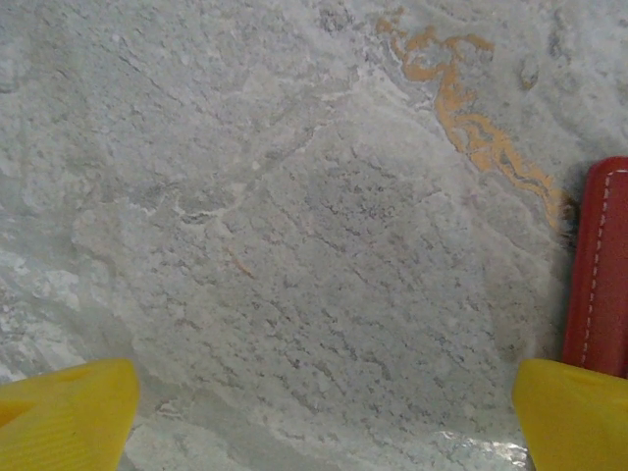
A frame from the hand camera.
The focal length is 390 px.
> What depth does the camera see the bare marble table at (295,217) at?
98 mm
> Estimate depth: the point at (386,29).
92 mm
> Please give distance of the bare marble table at (295,217) from the point at (317,148).
18 mm
> I want to know how far the point at (232,287) is from the camera.
101 mm
> Estimate the distance from the camera to the point at (413,452).
101 mm
> Find the distance between the point at (132,359) and the camera.
106 mm
> Give me the range from the camera to the point at (236,269).
101 mm
